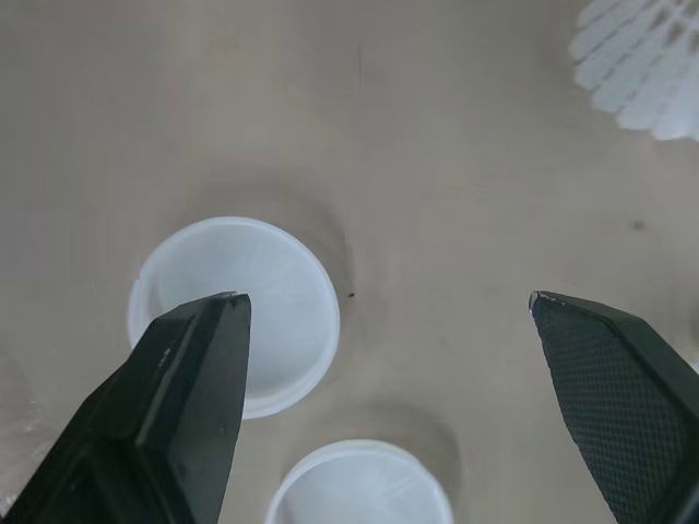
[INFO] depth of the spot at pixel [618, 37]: 0.157 metres.
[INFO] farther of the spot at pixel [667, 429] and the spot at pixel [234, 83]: The spot at pixel [234, 83].
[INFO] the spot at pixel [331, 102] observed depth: 0.151 metres.
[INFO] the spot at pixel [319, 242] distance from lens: 0.155 metres.
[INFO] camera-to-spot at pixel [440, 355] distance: 0.162 metres.
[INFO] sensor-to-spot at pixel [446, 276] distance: 0.160 metres.
